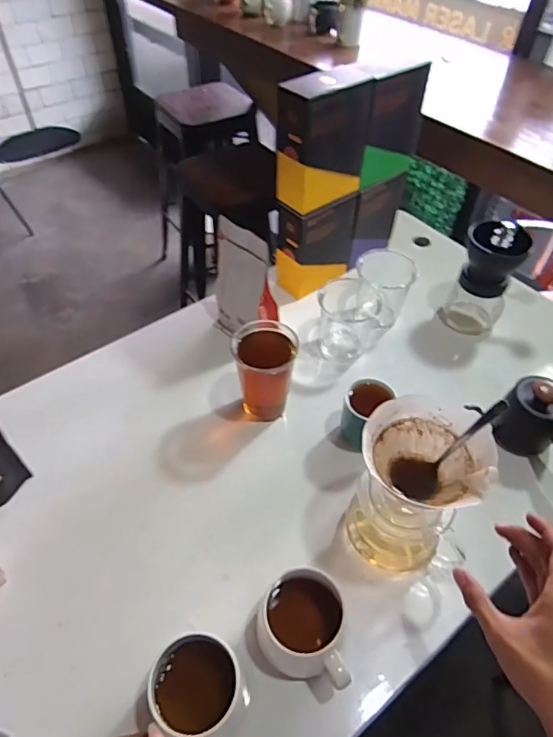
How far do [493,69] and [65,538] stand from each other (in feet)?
4.32

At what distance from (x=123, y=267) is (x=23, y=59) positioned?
109.5cm

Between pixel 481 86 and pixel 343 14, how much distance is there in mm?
368

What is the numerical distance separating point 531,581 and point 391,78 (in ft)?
2.02

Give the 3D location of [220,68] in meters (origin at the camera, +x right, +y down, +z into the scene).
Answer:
(-0.236, -1.260, 2.034)

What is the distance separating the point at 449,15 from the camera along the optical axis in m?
1.25

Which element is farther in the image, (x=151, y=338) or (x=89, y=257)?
(x=89, y=257)

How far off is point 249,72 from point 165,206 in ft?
2.15

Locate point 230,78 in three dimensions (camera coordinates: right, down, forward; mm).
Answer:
(-196, -1229, 2058)

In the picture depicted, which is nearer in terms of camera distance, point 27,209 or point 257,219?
point 257,219

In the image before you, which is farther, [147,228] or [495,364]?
[147,228]

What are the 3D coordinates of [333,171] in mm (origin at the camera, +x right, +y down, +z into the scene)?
(81, -281, 694)

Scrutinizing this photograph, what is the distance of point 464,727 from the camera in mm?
1107

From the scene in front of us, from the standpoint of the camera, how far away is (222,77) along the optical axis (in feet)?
6.68

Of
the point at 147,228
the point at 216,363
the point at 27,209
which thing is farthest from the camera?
the point at 27,209

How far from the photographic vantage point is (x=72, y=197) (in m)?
2.49

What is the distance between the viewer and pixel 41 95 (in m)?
2.35

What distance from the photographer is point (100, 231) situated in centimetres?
253.6

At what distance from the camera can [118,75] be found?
7.989 feet

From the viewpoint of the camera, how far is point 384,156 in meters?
0.74

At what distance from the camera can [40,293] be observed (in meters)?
2.05

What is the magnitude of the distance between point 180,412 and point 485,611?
0.43 meters

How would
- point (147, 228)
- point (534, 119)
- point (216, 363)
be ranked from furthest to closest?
point (147, 228), point (534, 119), point (216, 363)
